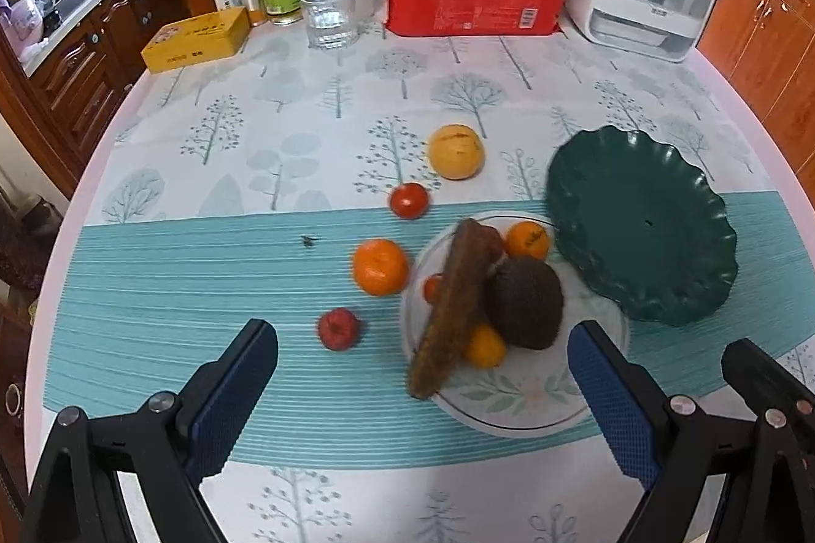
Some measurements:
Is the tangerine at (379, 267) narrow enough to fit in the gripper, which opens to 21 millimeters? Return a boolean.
false
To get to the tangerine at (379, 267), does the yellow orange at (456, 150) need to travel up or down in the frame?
down
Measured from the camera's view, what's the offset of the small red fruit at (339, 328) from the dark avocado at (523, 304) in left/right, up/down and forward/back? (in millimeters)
131 to the left, 20 down, 11 forward
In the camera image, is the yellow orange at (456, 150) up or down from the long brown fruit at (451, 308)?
up
